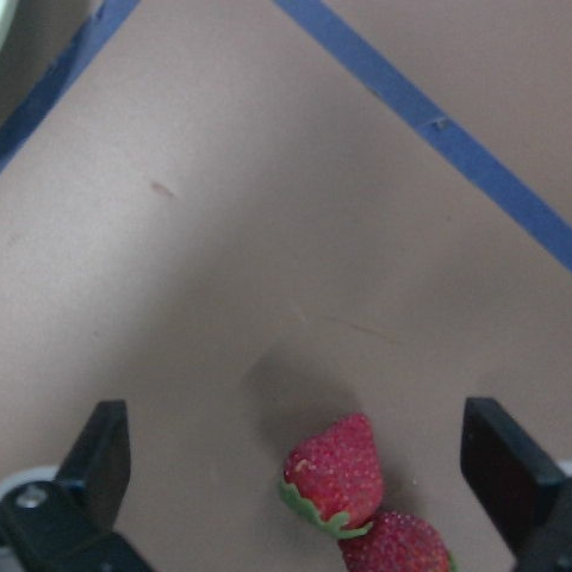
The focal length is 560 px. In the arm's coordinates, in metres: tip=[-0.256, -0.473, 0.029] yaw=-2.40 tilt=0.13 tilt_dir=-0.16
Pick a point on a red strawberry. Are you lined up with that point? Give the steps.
Red strawberry: pixel (331, 483)
Going straight down, the gripper lands at: (295, 392)
Offset right in the picture ~ 0.011 m
Offset up in the picture ~ -0.019 m
Picture right, in the arm's axes = (cos(yaw), sin(yaw)) = (cos(-2.40), sin(-2.40)) = (-0.737, -0.675)
Picture up, in the arm's axes = (-sin(yaw), cos(yaw)) = (0.675, -0.737)
Move = offset right * picture right + offset up * picture up = 0.011 * (-0.737, -0.675) + (-0.019) * (0.675, -0.737) = (-0.021, 0.007) m
Goal = tip + move = (-0.256, -0.473) + (-0.021, 0.007) = (-0.277, -0.466) m
Distance to move = sqrt((-0.021)**2 + 0.007**2) = 0.022 m
Lined up (within 0.02 m)? 0.022 >= 0.02, so no
